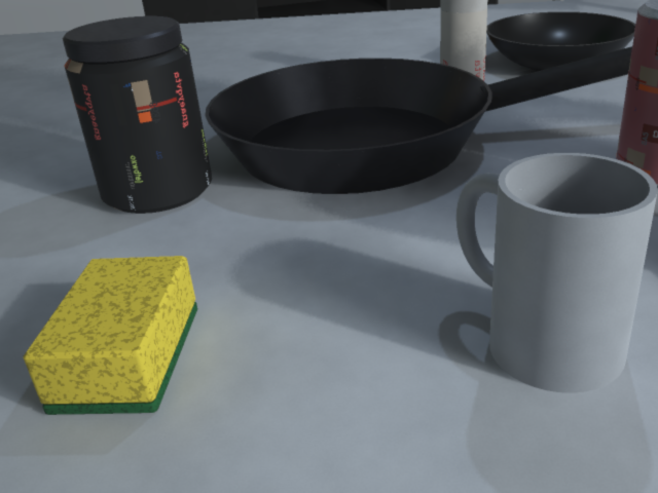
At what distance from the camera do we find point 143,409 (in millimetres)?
321

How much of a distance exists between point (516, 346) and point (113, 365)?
0.608 feet

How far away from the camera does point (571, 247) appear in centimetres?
27.3

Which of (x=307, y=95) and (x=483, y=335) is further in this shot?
(x=307, y=95)

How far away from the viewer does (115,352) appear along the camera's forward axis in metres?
0.306

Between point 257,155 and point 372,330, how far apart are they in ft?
0.635

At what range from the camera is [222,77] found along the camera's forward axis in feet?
2.663

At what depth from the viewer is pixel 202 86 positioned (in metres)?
0.785

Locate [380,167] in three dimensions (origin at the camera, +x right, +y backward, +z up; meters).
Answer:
(0.038, -0.488, 0.057)

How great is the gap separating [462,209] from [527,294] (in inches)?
2.90

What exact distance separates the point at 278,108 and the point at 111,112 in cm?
21.7

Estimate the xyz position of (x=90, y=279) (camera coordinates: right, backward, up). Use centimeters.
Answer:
(-12.6, -36.1, -1.8)

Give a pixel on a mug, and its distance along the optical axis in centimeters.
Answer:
(561, 265), 27.9 centimeters

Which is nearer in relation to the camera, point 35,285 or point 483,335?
point 483,335

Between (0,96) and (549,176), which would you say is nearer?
(549,176)

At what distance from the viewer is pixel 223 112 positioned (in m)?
0.594

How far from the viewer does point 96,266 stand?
1.222 ft

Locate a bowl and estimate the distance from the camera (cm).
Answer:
(558, 34), 80.5 cm

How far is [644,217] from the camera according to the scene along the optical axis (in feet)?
0.893

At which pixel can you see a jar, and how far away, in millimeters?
(139, 112), 465 millimeters
